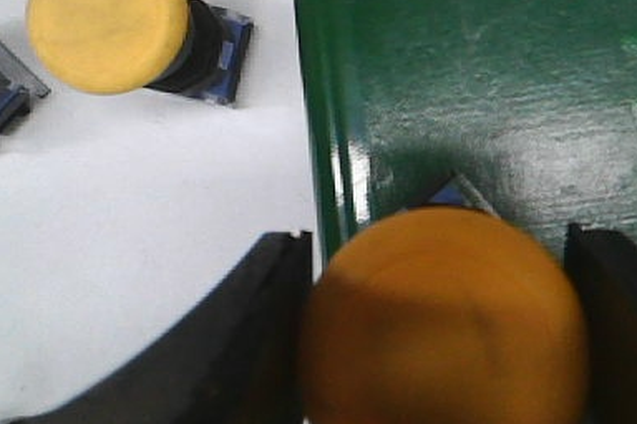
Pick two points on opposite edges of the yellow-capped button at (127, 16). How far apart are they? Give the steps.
Real span: about 3.8 cm
Endpoints: (27, 16), (188, 16)
Span in pixels = 188 - 27 = 161 px
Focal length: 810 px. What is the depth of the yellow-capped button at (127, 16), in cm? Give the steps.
Distance = focal length * real span / span in pixels = 810 * 3.8 / 161 = 19.1 cm
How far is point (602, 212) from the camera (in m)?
0.192
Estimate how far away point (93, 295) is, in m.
0.262
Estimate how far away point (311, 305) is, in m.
0.109
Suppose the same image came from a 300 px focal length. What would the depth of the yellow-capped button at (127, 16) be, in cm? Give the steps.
Distance = focal length * real span / span in pixels = 300 * 3.8 / 161 = 7.1 cm
